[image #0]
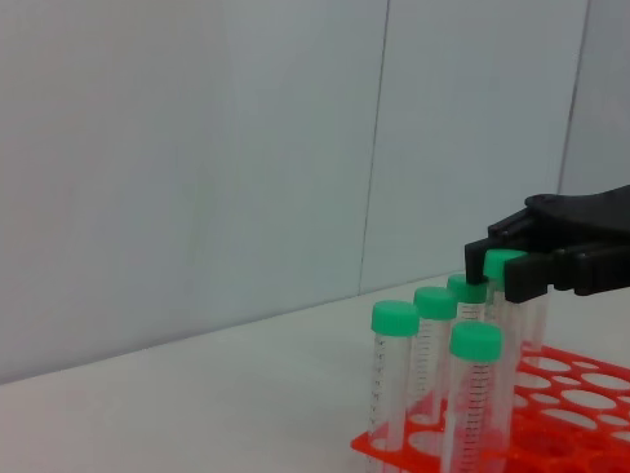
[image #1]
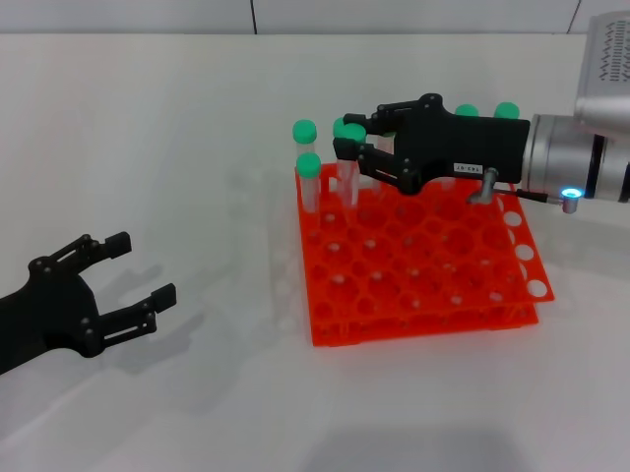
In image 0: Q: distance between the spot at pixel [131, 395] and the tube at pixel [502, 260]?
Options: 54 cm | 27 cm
27 cm
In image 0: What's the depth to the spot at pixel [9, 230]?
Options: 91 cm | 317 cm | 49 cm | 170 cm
49 cm
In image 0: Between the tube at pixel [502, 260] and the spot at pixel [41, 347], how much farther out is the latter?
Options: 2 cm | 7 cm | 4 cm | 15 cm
15 cm
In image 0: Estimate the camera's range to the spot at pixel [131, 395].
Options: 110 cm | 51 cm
51 cm
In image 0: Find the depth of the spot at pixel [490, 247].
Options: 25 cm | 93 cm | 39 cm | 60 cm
39 cm
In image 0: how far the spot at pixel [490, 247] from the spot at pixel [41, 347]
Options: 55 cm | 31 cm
31 cm
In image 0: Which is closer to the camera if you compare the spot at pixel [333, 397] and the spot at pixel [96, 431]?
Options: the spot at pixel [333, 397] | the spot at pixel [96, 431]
the spot at pixel [96, 431]
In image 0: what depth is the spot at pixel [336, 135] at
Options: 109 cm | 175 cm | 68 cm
68 cm
